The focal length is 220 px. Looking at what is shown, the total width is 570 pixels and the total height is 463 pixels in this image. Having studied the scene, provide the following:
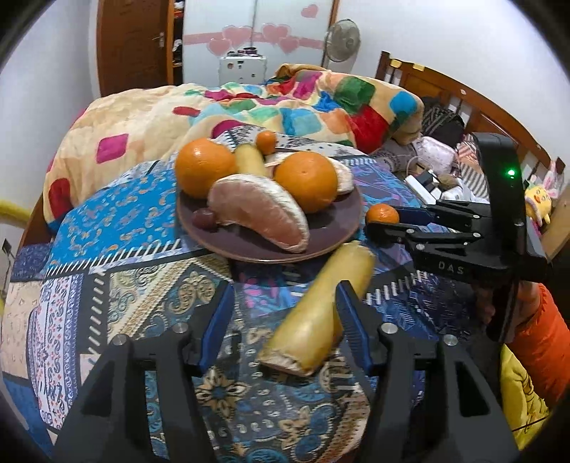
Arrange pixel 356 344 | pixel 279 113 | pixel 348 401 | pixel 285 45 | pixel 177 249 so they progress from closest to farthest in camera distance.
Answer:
pixel 356 344 < pixel 348 401 < pixel 177 249 < pixel 279 113 < pixel 285 45

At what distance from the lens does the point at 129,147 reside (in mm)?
381

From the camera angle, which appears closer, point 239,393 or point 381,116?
point 239,393

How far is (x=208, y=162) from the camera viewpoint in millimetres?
190

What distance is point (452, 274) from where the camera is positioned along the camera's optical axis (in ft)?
0.385

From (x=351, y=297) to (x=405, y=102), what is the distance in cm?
68.5

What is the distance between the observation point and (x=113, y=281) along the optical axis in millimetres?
150

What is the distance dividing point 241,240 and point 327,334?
0.109 m

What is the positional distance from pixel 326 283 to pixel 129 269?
0.171 meters

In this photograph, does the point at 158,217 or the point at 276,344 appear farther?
the point at 158,217

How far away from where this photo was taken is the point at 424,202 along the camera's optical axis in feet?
1.944

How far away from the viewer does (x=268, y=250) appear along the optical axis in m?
0.178

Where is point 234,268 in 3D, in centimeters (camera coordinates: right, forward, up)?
(-4.3, 17.6, -3.2)

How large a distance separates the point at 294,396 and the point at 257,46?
2.195m

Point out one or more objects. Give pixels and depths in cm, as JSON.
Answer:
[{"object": "cut banana", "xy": [320, 310], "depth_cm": 12.3}]

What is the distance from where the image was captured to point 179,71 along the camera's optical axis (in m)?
1.363

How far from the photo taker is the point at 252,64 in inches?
50.52

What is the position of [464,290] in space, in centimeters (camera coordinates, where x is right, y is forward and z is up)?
(19.5, 17.2, -6.6)
